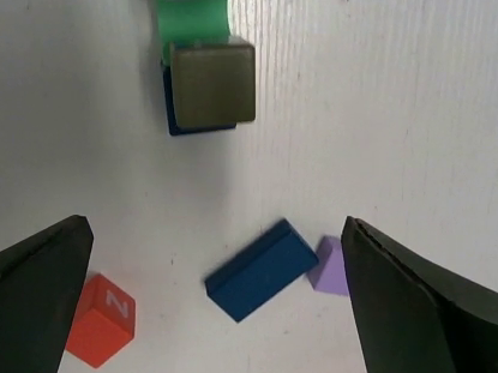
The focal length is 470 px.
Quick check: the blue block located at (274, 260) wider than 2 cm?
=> yes
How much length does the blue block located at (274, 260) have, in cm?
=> 6.0
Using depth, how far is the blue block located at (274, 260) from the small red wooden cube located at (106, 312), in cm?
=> 9.2
